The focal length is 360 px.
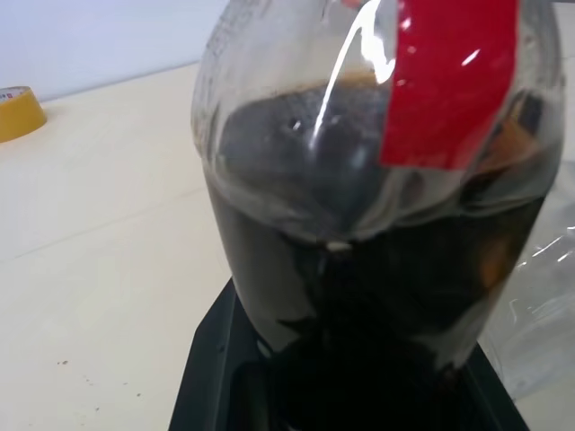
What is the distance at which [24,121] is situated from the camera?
415mm

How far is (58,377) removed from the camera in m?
0.162

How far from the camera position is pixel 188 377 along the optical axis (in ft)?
0.210

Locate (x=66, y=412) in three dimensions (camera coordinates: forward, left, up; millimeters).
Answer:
(147, 93, -84)

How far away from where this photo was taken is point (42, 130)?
1.428 feet

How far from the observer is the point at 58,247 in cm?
23.9

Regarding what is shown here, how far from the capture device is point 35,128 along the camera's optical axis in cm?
43.4

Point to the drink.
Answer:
[359,270]

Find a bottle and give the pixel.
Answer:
(377, 206)

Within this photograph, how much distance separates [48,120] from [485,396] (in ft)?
1.803

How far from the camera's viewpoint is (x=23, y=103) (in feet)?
1.348

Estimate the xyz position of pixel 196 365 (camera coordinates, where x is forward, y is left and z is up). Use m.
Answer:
(0.065, 0.017, -0.028)

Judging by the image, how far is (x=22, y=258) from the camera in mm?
234
